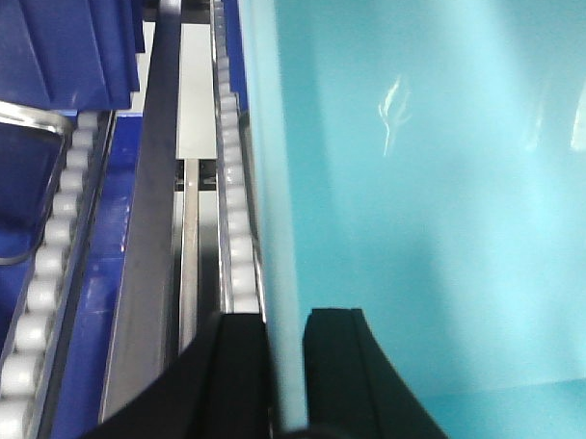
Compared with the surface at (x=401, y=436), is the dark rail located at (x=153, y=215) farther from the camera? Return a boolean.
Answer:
True
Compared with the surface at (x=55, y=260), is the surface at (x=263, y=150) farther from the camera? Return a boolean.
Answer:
False
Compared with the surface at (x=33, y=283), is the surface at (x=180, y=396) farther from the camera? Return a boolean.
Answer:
False
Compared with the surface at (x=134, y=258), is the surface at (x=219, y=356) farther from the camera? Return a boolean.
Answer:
False
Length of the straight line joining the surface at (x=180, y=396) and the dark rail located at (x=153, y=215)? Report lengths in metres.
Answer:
0.374 meters.
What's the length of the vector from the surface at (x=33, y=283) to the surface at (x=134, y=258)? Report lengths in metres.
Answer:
0.096 meters.
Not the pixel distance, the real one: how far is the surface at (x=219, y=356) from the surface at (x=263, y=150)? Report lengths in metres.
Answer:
0.064 meters.
